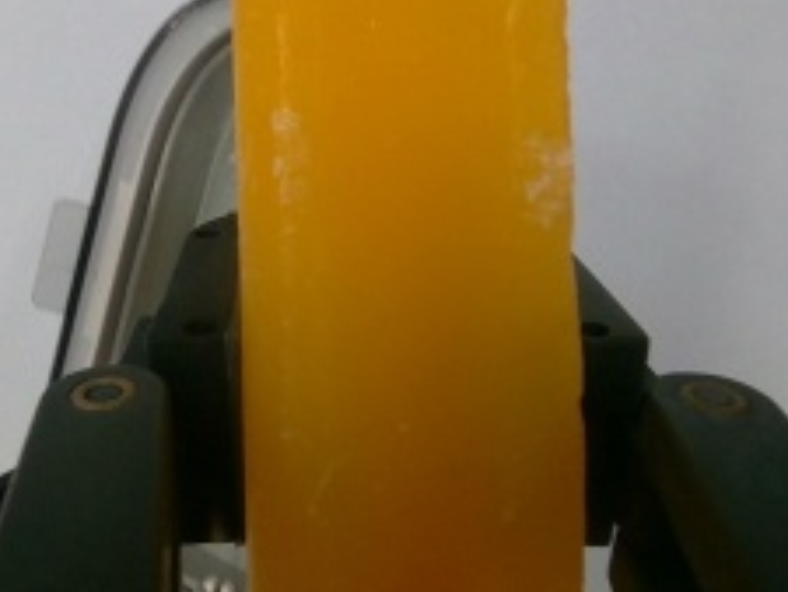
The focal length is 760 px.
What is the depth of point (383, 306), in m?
0.072
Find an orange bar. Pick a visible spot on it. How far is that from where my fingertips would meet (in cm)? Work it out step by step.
Where the fingertips would meet: at (349, 265), depth ≈ 10.8 cm
Orange bar: at (401, 1), depth ≈ 7.2 cm
Forward = object depth - fingertip depth = 7.2 - 10.8 = -3.6 cm
Right of the fingertips ≈ 0.3 cm
Down from the fingertips ≈ -2.4 cm
Straight-line distance = √(forward² + right² + down²) = √((-3.6)² + 0.3² + (-2.4)²) = 4.3 cm
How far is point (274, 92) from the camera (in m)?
0.073
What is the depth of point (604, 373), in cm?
8.0
